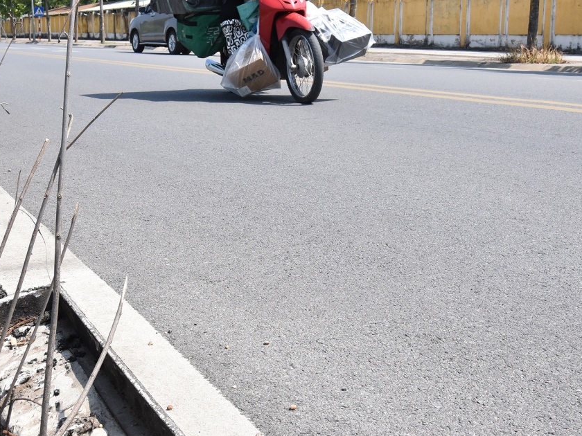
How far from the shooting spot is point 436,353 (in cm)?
268

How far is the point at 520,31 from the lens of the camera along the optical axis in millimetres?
26601

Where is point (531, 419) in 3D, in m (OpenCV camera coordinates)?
(0.63, 0.53, 2.25)

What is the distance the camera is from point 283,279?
3424 mm

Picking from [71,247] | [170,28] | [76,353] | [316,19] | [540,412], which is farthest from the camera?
[170,28]

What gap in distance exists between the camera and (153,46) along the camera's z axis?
3317 cm

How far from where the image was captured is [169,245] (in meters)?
3.96

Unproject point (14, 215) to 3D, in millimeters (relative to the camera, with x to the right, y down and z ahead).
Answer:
(-542, -5, 1617)

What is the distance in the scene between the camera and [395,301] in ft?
10.4

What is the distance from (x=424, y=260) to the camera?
365 centimetres

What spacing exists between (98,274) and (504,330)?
1652mm

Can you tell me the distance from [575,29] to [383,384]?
2493cm

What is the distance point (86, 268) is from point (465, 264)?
5.20 feet

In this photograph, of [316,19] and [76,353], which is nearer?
[76,353]

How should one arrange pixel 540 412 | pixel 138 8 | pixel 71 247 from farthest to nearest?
pixel 138 8, pixel 71 247, pixel 540 412

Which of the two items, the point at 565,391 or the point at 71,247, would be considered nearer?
the point at 565,391

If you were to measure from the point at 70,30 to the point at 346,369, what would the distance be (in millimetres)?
1459

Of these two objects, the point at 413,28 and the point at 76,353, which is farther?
the point at 413,28

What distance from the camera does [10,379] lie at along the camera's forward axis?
273 cm

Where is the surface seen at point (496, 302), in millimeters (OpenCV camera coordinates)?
(746, 308, 3114)

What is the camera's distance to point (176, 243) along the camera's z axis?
398 centimetres

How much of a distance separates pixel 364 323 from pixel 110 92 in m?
9.37

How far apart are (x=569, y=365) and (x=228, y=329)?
3.62 ft
